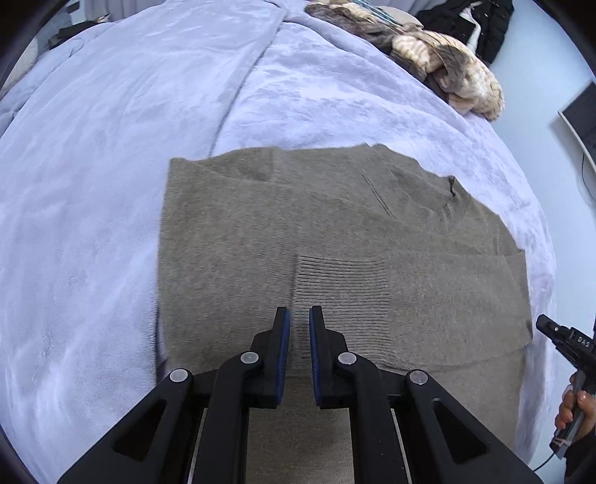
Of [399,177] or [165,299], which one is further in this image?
[399,177]

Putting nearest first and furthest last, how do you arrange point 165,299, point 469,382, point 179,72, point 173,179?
point 165,299 → point 173,179 → point 469,382 → point 179,72

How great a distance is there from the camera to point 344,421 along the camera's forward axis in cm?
13.1

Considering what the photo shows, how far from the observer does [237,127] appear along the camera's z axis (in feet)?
0.641

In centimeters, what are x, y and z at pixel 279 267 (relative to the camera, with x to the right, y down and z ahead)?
(-1.4, 0.9, 15.3)

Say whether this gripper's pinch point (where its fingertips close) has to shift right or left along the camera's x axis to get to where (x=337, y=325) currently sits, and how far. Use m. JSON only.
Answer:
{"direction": "right", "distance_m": 0.025}

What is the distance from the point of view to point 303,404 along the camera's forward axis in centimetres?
13.0

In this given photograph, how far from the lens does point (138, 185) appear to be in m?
0.155

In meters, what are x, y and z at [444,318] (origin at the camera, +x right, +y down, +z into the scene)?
(0.134, 0.060, 0.177)

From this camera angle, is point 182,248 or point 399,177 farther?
point 399,177

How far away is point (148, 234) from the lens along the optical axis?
5.87 inches

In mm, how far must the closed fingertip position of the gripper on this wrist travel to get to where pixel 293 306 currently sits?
17

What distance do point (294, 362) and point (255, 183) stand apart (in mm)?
132

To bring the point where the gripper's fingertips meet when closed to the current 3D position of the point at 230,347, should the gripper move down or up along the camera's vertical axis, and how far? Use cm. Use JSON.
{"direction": "down", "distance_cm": 2.2}

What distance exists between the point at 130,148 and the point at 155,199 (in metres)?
0.070

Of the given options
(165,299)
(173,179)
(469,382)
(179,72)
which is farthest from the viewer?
(179,72)

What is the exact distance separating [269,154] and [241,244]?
0.285ft

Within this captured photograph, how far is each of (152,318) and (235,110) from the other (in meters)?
0.210

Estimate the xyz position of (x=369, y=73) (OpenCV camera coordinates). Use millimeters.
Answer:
(114, -297, 281)

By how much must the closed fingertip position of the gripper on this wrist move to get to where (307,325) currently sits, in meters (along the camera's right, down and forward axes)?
(0.005, 0.012, 0.016)

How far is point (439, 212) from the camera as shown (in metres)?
0.225

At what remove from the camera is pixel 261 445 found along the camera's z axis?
0.113 meters

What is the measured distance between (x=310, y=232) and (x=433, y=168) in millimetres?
198

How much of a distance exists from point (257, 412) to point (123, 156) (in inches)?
9.45

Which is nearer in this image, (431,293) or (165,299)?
(165,299)

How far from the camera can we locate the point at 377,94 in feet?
0.929

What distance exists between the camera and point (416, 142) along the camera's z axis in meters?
0.241
